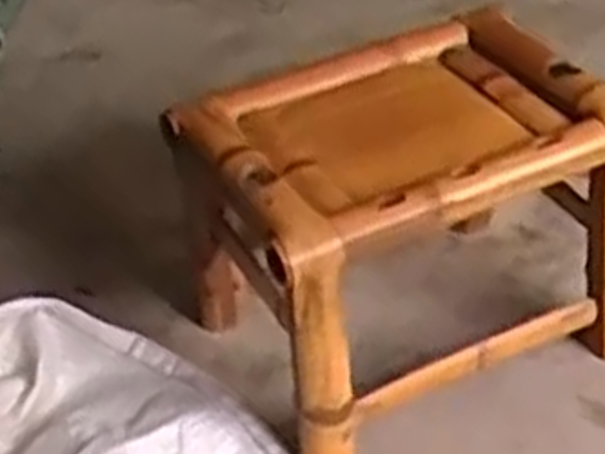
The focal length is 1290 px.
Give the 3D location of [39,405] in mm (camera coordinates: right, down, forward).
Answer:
(-254, 173, 1244)

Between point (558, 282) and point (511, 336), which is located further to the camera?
point (558, 282)

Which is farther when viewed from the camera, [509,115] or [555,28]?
[555,28]

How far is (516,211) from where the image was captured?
4.652ft

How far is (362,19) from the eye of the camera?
2.059m

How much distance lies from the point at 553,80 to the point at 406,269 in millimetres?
277

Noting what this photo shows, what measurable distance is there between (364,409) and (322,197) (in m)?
0.194

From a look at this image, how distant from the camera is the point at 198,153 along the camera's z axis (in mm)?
1204

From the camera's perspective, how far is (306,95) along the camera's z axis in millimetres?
1241

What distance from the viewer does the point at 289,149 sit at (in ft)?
3.689

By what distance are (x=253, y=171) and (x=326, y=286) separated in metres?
0.127

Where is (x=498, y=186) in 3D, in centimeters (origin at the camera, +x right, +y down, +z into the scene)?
(16.7, -3.5, 110.9)

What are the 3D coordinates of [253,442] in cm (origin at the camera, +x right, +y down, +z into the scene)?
(-4.5, 19.8, 119.6)

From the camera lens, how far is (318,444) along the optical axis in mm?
1138

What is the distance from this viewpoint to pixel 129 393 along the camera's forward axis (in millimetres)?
1243

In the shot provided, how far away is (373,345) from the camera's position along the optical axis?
1.323m

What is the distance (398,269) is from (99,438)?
379 mm

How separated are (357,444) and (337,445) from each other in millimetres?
24

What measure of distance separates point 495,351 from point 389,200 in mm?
213

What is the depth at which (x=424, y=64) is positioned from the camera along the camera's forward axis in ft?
4.151

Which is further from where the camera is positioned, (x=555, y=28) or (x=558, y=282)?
(x=555, y=28)

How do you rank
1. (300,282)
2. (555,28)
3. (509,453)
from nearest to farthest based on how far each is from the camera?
(300,282) → (509,453) → (555,28)

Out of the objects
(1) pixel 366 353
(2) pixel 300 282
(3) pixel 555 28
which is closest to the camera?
(2) pixel 300 282
